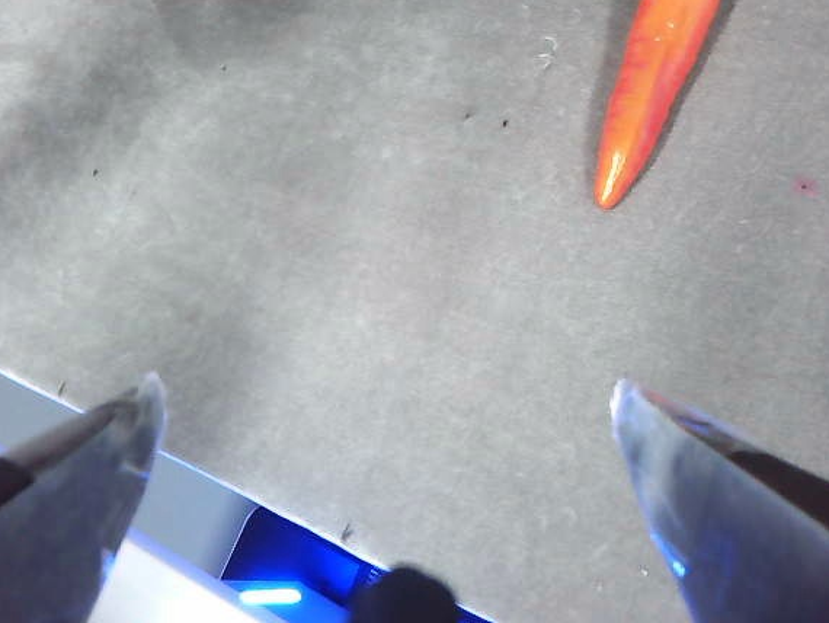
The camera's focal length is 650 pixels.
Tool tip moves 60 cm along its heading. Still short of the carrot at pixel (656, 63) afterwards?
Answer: no
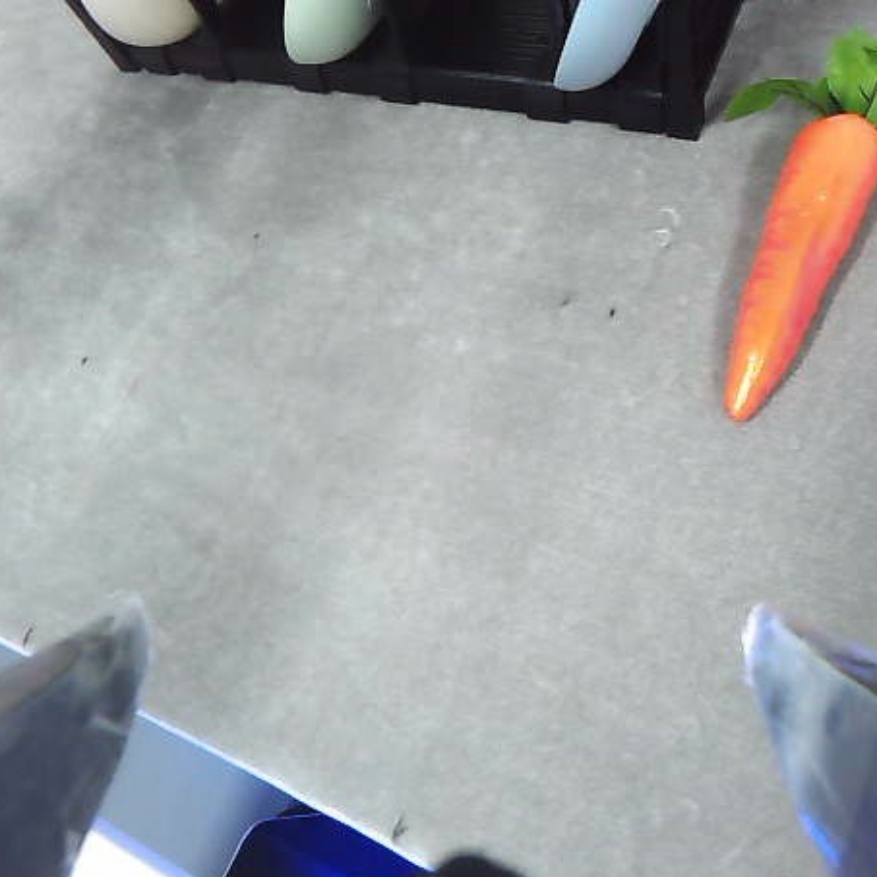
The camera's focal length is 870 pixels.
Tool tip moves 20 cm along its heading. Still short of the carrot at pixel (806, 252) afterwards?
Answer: yes
